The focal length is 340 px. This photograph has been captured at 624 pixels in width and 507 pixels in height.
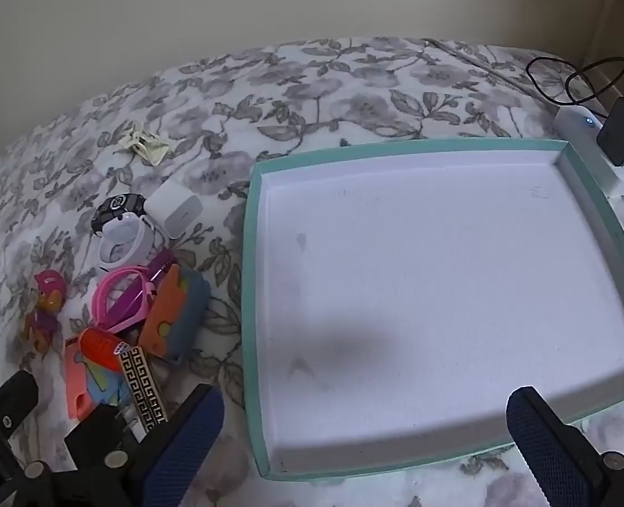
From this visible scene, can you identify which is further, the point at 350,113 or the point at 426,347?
the point at 350,113

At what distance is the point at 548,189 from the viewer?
0.26 metres

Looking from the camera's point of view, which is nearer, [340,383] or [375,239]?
[340,383]

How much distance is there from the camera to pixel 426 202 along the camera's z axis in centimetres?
26.4

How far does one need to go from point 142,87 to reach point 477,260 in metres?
0.58

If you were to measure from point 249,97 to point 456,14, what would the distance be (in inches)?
13.97

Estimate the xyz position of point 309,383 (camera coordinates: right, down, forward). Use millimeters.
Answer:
(-3, 82, 206)

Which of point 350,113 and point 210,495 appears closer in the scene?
point 210,495

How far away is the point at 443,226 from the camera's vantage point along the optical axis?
0.818ft

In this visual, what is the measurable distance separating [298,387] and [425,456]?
0.299 feet

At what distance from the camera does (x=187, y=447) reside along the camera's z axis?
0.08 metres

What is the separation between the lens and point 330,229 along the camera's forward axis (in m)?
0.26

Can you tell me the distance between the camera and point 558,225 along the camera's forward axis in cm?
23.4

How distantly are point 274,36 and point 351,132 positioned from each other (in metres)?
0.29

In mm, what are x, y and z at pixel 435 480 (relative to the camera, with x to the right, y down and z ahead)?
(70, 135, 160)

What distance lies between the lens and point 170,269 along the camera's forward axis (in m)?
0.25

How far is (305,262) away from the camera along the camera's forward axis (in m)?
0.25

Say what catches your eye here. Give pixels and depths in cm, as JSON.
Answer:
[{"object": "teal-rimmed tray", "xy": [252, 284], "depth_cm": 22.8}]
